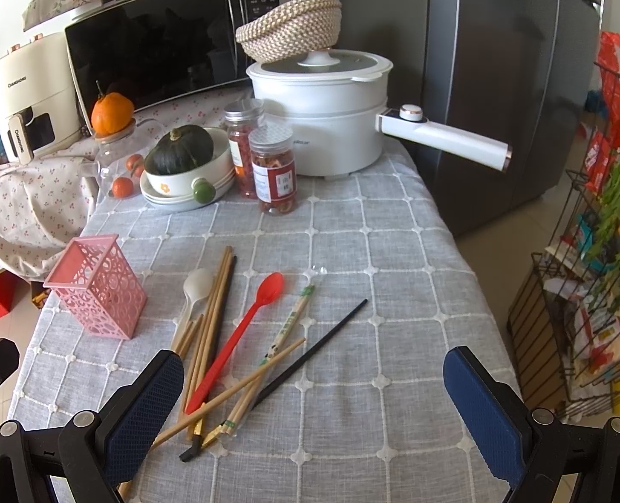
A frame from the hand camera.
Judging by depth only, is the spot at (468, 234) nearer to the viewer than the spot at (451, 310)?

nope

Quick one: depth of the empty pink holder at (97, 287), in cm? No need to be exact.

25 cm

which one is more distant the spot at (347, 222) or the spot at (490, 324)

the spot at (347, 222)

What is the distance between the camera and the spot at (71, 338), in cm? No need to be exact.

30 cm

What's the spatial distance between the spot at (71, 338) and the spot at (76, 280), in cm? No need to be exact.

8 cm

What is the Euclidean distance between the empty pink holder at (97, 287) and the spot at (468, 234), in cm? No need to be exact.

90 cm

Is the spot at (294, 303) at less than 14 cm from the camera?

nope

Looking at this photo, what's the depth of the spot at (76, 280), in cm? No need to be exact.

29 cm

